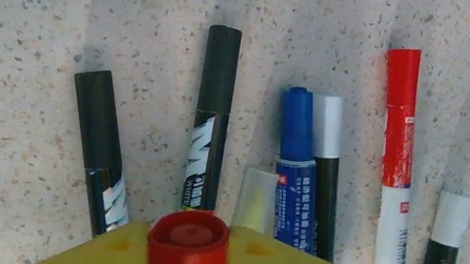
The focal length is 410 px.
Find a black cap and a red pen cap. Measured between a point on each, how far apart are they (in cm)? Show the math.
Black cap: pixel (222, 49), depth ~ 17.7 cm
Red pen cap: pixel (403, 60), depth ~ 21.9 cm
Offset in the image plane ~ 10.1 cm
Depth offset = 21.9 - 17.7 = 4.2 cm
Distance = sqrt(offset in the image plane**2 + depth offset**2) = sqrt(10.1**2 + 4.2**2) = 10.9 cm
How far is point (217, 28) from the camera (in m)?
0.178
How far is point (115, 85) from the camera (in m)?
0.174
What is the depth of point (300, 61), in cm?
20.7
